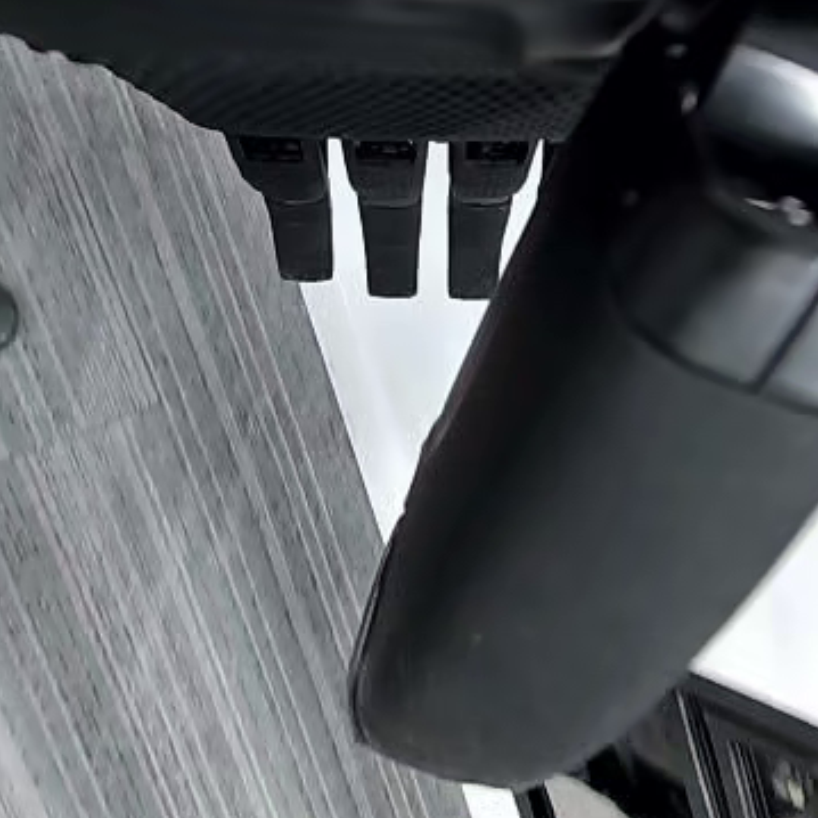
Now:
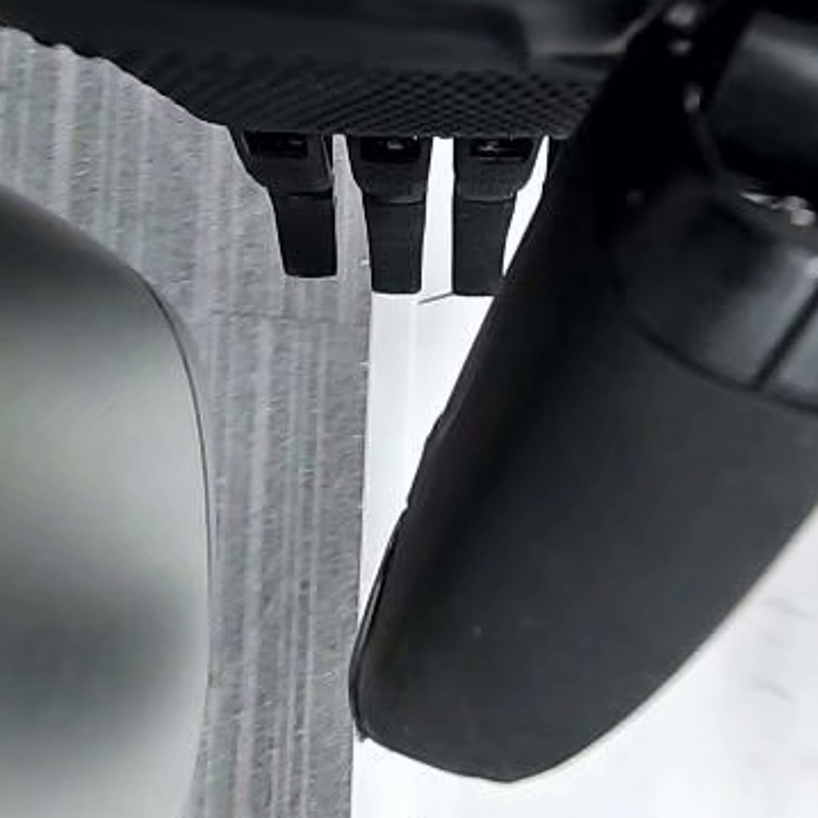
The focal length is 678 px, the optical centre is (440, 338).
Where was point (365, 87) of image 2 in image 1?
on the gripper
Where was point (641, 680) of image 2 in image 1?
on the gripper
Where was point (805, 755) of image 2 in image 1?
hidden
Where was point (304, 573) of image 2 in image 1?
[271, 385]
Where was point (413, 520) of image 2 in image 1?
on the gripper
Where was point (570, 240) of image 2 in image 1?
on the gripper
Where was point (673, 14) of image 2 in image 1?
on the gripper
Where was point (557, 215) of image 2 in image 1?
on the gripper
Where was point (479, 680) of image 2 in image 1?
on the gripper
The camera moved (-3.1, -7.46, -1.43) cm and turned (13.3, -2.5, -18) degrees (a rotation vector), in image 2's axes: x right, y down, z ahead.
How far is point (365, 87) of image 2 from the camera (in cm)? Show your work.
Same point in image 1: it moves with the camera, so can't triangulate
Depth by eye ~ 7.4 cm
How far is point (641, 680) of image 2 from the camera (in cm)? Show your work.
Same point in image 1: it moves with the camera, so can't triangulate
Depth by eye ~ 6.4 cm
